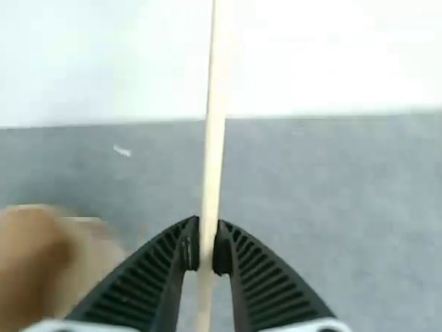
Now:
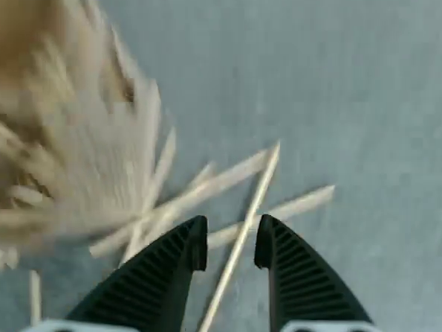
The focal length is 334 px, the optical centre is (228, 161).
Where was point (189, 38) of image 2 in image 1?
hidden
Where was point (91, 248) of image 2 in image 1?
out of view
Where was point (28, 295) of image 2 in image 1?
out of view
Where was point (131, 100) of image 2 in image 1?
hidden
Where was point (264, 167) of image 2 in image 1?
out of view
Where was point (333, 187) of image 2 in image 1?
out of view
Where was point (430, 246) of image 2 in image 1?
out of view
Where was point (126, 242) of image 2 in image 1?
out of view
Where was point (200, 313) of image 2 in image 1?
out of view
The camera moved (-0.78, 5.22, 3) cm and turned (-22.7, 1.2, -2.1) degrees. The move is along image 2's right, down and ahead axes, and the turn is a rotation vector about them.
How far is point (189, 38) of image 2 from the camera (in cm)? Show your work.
In image 1: hidden, so can't triangulate
Depth by eye ≈ 33.6 cm
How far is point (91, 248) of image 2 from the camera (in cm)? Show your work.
In image 1: out of view, so can't triangulate
Depth by eye ≈ 30.2 cm
